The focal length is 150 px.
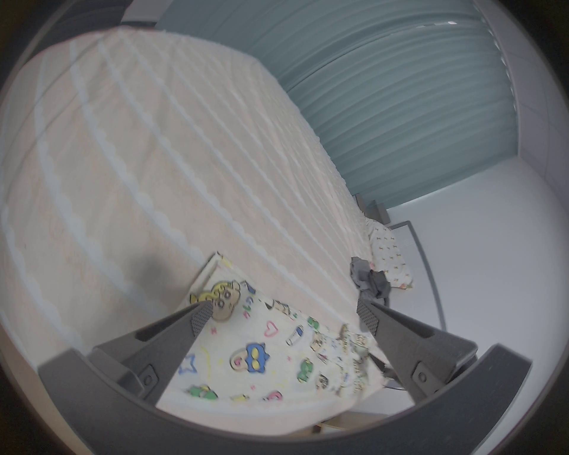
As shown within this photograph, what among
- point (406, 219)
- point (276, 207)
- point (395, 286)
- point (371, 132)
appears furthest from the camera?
point (406, 219)

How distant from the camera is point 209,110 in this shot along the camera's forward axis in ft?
0.854

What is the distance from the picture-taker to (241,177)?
0.908 ft

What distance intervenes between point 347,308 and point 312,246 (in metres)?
0.271

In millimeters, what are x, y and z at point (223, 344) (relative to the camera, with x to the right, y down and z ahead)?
(-64, 126, 134)

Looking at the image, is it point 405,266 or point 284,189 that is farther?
point 405,266

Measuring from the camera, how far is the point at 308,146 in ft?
2.308

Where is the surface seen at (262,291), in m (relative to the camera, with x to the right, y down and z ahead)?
(-0.033, 0.101, 0.231)

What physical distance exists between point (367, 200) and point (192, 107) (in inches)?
76.95

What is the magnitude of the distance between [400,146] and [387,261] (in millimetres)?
1095

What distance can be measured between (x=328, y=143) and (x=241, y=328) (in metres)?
1.538

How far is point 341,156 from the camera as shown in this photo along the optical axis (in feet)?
4.495

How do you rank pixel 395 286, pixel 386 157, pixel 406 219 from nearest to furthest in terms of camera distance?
pixel 395 286 → pixel 386 157 → pixel 406 219

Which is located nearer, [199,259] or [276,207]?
[199,259]

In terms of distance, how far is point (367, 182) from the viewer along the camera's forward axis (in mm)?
1525

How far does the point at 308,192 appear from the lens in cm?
50.4

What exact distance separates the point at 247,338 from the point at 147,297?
0.394 feet

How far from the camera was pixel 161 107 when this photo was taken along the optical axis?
172mm

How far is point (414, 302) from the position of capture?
888mm

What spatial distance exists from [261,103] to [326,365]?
2.600 ft

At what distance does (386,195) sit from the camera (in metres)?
1.621

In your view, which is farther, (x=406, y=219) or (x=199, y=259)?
(x=406, y=219)

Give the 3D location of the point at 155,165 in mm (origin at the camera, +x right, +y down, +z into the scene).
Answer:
(-166, -81, 155)
